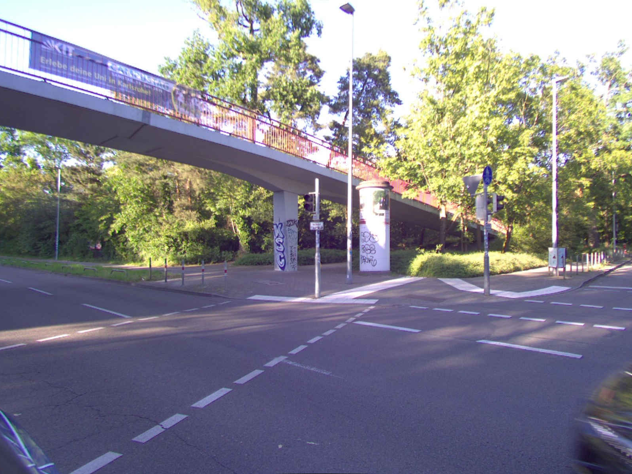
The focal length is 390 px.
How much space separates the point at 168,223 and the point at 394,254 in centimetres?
1581

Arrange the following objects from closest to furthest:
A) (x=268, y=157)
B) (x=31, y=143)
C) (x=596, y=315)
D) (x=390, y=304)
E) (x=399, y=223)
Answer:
(x=596, y=315), (x=390, y=304), (x=268, y=157), (x=399, y=223), (x=31, y=143)

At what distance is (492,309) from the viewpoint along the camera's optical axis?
10.1 metres

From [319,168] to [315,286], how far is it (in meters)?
6.57

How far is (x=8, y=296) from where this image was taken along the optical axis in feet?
40.4

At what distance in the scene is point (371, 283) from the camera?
1505cm

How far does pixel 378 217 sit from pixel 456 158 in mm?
6797

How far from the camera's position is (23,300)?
11.4 meters

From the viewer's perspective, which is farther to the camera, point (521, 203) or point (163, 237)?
point (163, 237)

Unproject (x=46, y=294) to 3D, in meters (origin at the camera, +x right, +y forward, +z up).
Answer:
(-8.68, 12.97, -1.81)

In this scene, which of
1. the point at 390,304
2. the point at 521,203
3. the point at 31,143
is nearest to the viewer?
the point at 390,304

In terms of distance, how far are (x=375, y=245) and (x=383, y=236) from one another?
0.50m

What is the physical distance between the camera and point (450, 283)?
49.0 ft

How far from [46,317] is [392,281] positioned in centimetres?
1144

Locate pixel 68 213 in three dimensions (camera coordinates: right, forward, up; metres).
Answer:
(-24.25, 39.37, 2.24)

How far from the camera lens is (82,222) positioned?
37.0m

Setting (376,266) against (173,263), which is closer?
(376,266)

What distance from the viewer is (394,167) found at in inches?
837

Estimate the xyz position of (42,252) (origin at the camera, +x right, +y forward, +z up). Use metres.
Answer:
(-27.83, 40.91, -1.56)

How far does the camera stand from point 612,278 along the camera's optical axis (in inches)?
696

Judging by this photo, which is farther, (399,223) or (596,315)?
(399,223)

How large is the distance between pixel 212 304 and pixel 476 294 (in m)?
8.17

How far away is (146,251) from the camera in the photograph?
2723cm
